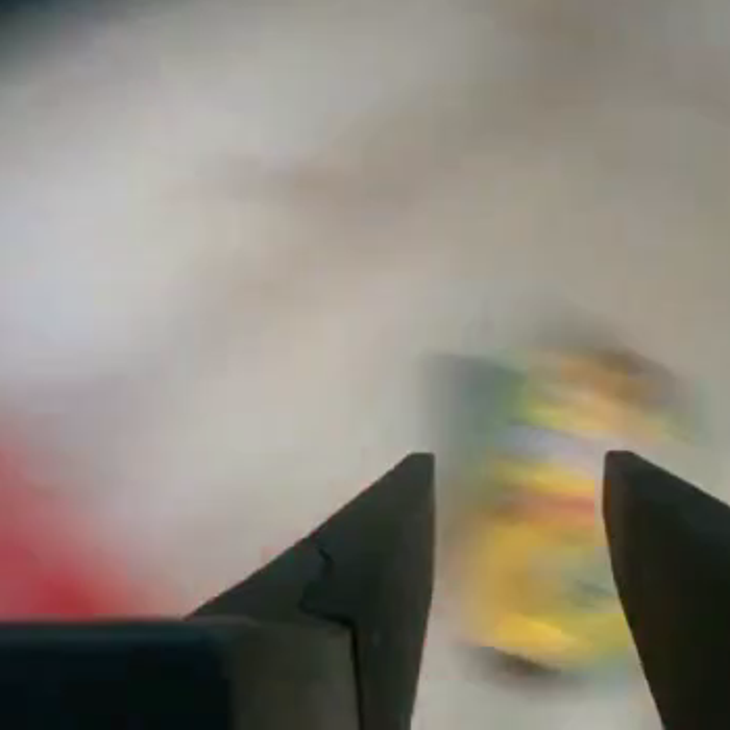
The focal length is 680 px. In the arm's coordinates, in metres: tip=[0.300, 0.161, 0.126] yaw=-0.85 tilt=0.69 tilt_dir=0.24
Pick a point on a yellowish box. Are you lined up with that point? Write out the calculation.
Yellowish box: at (564, 509)
Going straight down, the gripper lands at: (354, 508)
Gap right in the image ≈ 0.067 m
Gap up in the image ≈ 0.000 m
Image right, in the arm's axes = (cos(yaw), sin(yaw)) = (cos(-0.85), sin(-0.85)) = (0.660, -0.751)
Image up, in the arm's axes = (-sin(yaw), cos(yaw)) = (0.751, 0.660)
Move = gap right × image right + gap up × image up = 0.067 × (0.660, -0.751) + 0.000 × (0.751, 0.660) = (0.044, -0.050) m
Target = tip + move = (0.300, 0.161) + (0.044, -0.050) = (0.344, 0.111) m
Length of the move = √(0.044² + (-0.050)²) = 0.067 m
Lined up (within 0.02 m)? 0.067 ≥ 0.02, so no
